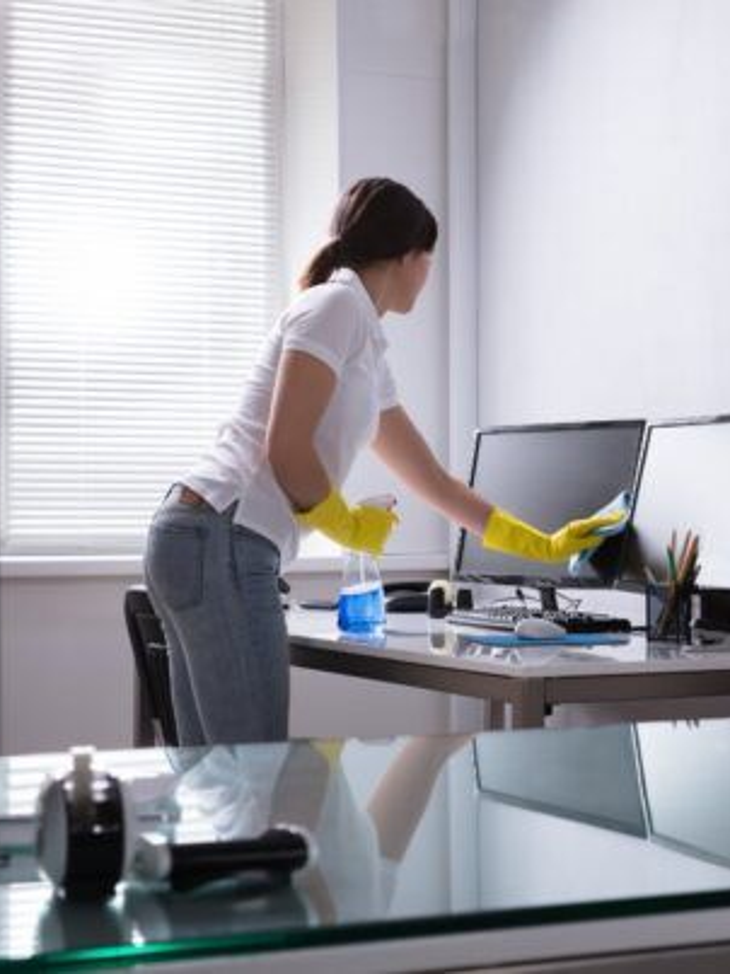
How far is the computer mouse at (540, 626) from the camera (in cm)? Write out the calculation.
Opposite edges: (514, 627), (567, 633)
Real size ~ 9.5 cm
Size in the image = sqrt((567 - 514)**2 + (633 - 627)**2) = 53 px
Focal length ~ 1820 px
Depth = focal length * real size / size in the image = 1820 * 9.5 / 53 = 326.2 cm
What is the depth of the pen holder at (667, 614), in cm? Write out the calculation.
Opposite edges: (669, 586), (669, 642)
Real size ~ 10.0 cm
Size in the image = 642 - 586 = 56 px
Depth = focal length * real size / size in the image = 1820 * 10.0 / 56 = 325.0 cm
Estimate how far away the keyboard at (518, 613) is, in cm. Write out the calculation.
Opposite edges: (451, 616), (630, 623)
Real size ~ 33.8 cm
Size in the image = sqrt((630 - 451)**2 + (623 - 616)**2) = 179 px
Depth = focal length * real size / size in the image = 1820 * 33.8 / 179 = 343.7 cm
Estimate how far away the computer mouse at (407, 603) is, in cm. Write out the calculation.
Opposite edges: (386, 602), (427, 602)
Real size ~ 9.0 cm
Size in the image = 427 - 386 = 41 px
Depth = focal length * real size / size in the image = 1820 * 9.0 / 41 = 399.5 cm
